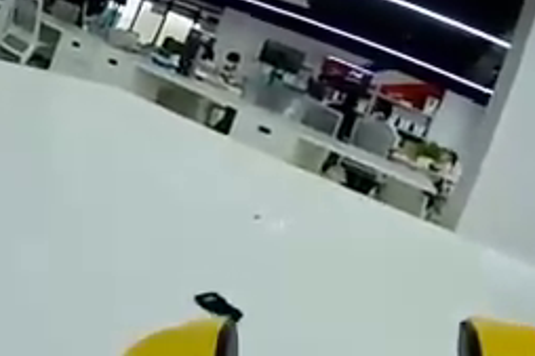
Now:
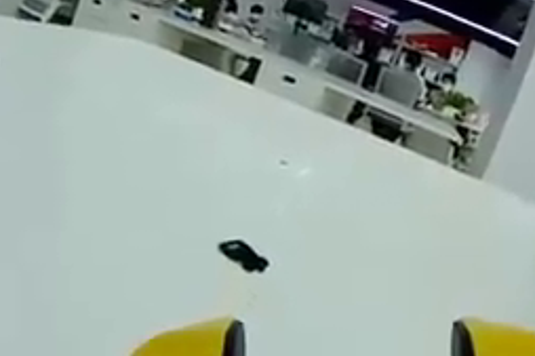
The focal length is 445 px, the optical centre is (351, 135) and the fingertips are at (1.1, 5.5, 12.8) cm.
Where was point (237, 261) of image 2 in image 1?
[212, 311]
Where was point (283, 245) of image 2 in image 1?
[260, 294]
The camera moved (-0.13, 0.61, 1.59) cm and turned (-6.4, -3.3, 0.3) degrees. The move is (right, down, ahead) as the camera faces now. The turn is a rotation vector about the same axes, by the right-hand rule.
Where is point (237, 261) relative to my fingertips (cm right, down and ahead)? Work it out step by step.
Same point in image 1: (212, 311)
Lens distortion: too large to triangulate
Depth by eye ≈ 26.1 cm
Right of the camera ≈ -7.0 cm
Down from the camera ≈ 7.8 cm
From the fingertips = (right, down, depth) − fingertips = (-7.0, 7.8, 26.1) − (1.1, 5.5, 12.8) = (-8.1, 2.3, 13.3) cm
Would the fingertips close on that exact spot? no
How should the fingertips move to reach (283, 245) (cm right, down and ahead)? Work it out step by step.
Same point in image 1: (260, 294)
Lens distortion: too large to triangulate
Depth by eye ≈ 31.0 cm
Right of the camera ≈ -4.9 cm
Down from the camera ≈ 7.9 cm
From the fingertips = (right, down, depth) − fingertips = (-4.9, 7.9, 31.0) − (1.1, 5.5, 12.8) = (-6.0, 2.4, 18.2) cm
Would the fingertips close on that exact spot? no
